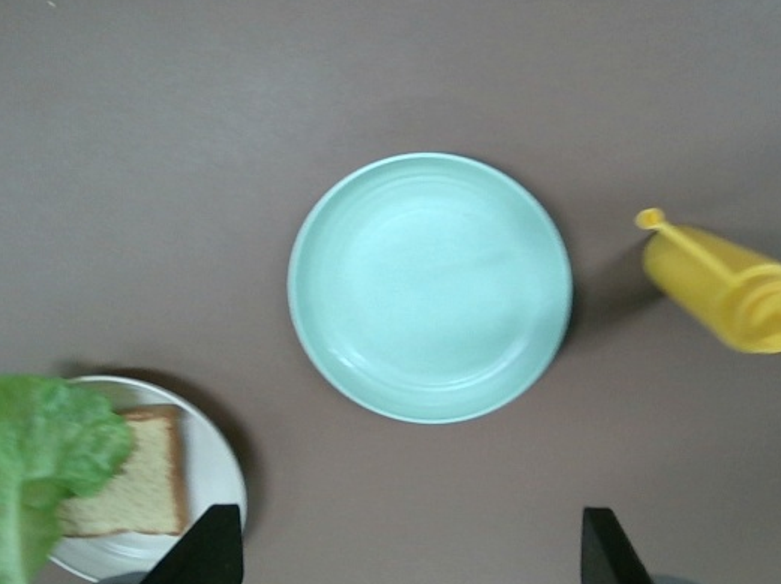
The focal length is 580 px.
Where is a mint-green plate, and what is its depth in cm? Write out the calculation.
Pixel: (429, 288)
Endpoints: (330, 189), (529, 387)
Apparent size = sqrt((529 - 330)**2 + (387 - 189)**2) = 281 px
True size ~ 19.9 cm
Depth = focal length * true size / apparent size = 580 * 19.9 / 281 = 41.1 cm
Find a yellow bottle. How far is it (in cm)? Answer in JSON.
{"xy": [730, 288], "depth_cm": 29.0}
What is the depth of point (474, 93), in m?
0.396
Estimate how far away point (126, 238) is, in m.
0.431
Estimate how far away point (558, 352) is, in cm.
44.8
